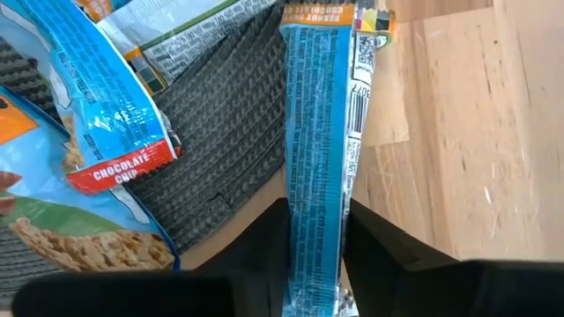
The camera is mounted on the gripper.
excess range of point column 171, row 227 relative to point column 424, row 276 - 68 millimetres
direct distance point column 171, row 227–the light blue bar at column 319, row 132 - 75 millimetres
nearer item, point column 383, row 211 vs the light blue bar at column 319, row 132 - the light blue bar at column 319, row 132
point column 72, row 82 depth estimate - 94 millimetres
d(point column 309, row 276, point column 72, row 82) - 101 millimetres
